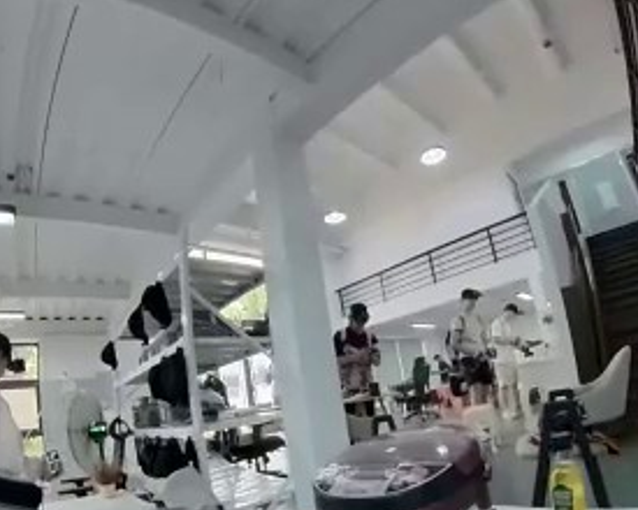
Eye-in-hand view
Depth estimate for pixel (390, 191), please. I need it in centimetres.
I'd estimate 822.7cm.

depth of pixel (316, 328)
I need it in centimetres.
Around 174.6cm.

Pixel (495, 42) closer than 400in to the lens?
Yes

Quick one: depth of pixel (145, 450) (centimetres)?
Close to 182.1cm.

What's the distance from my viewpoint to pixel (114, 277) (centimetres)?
I'd estimate 420.0cm.

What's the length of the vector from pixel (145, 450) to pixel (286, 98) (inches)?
About 89.9in apart.

